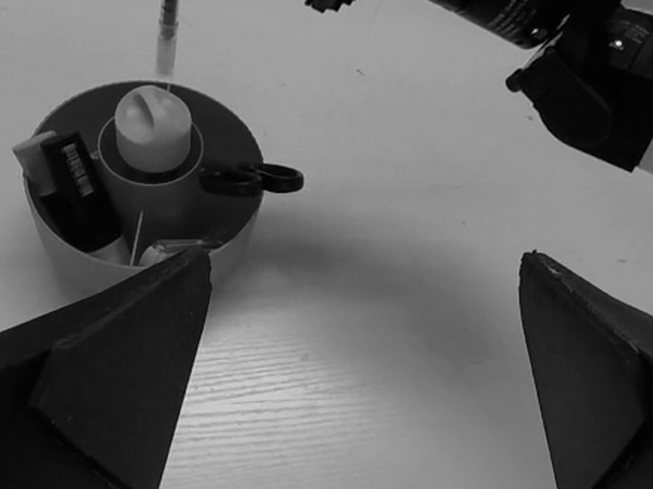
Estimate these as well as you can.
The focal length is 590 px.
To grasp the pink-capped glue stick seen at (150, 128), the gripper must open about 4.2 cm.
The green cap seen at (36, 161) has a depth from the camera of 34.4 cm.
